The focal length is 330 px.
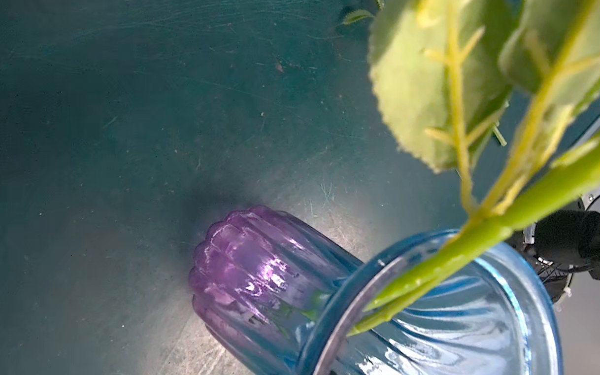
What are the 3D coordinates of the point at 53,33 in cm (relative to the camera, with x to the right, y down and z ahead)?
(-17.5, -10.3, 23.6)

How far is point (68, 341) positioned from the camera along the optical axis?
24.1 centimetres

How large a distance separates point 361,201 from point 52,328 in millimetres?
271

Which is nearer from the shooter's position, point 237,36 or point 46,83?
point 46,83

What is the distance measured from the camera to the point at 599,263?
0.346m

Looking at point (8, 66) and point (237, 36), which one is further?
point (237, 36)

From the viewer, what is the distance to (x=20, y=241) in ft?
0.753

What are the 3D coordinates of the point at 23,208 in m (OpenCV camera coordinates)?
(-0.192, 0.013, 0.230)

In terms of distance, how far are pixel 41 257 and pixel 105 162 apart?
7.4 cm

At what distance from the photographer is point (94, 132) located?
24.6 centimetres

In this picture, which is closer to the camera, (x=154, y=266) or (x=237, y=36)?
(x=154, y=266)

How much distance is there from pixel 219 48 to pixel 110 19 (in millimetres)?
81

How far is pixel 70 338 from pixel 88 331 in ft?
0.038

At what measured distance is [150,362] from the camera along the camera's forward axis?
0.860ft

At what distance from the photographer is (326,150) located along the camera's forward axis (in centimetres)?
32.0

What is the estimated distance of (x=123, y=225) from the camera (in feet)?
0.832

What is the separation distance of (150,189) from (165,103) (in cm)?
6.5

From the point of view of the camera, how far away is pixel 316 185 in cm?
31.7

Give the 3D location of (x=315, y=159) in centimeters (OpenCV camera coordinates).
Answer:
(1.5, -2.4, 31.6)

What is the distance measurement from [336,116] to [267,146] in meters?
0.076

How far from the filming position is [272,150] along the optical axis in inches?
11.79
